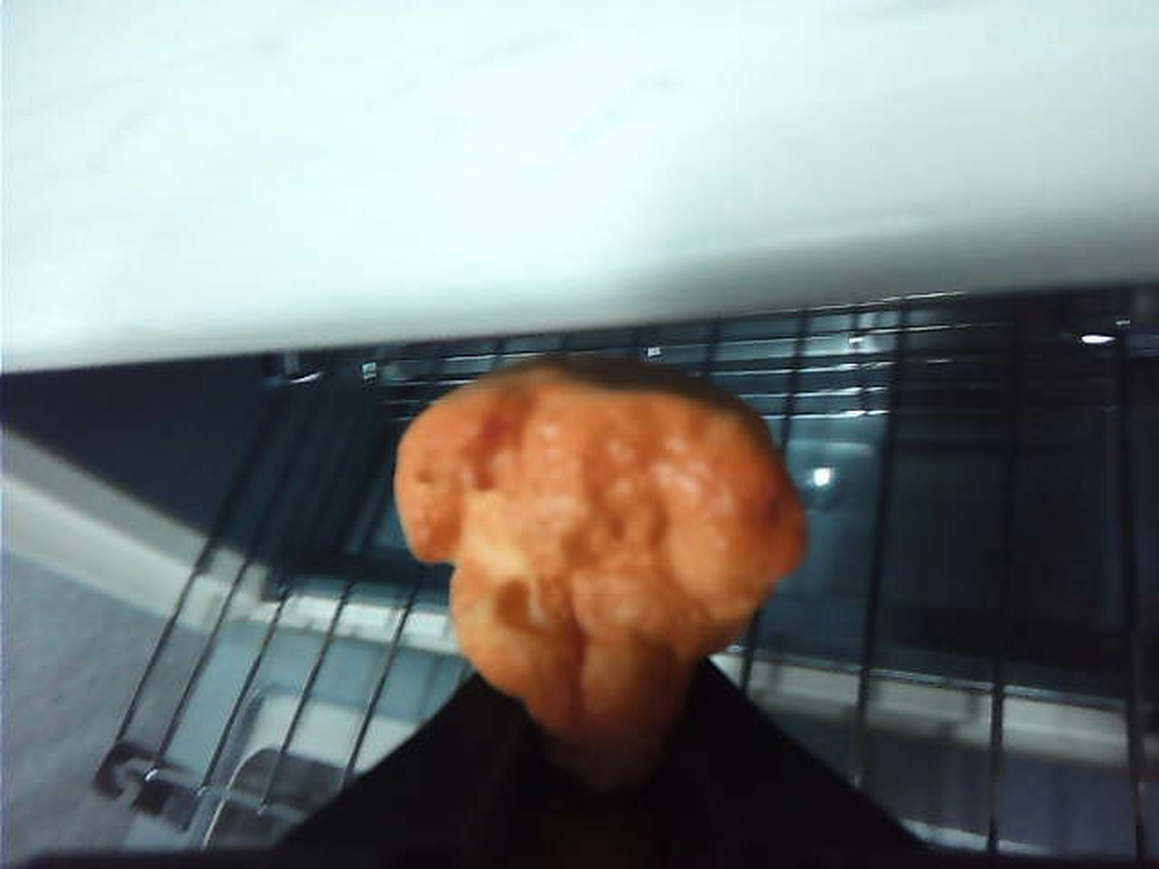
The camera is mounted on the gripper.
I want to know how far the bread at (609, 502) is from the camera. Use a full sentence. Looking through the camera, the bread at (609, 502) is about 8.1 cm away.
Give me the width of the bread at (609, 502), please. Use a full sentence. The bread at (609, 502) has a width of 4.2 cm.
